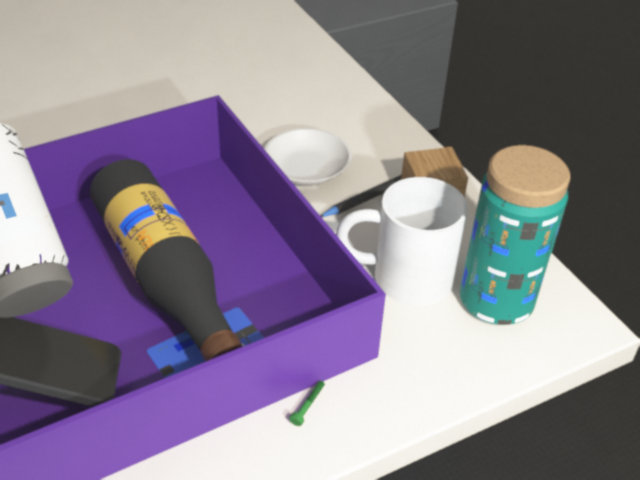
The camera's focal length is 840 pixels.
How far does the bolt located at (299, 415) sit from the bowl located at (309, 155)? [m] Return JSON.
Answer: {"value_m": 0.326}
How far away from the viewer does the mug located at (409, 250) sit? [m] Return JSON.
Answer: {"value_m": 0.685}
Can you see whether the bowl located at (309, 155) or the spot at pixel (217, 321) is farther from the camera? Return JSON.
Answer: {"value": "bowl located at (309, 155)"}
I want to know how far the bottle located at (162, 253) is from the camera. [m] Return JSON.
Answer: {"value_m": 0.676}
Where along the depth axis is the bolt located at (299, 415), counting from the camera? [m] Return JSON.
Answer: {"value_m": 0.627}
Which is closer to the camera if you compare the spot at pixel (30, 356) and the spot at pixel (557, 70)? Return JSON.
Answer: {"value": "spot at pixel (30, 356)"}
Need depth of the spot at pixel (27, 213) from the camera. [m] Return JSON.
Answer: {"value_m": 0.612}
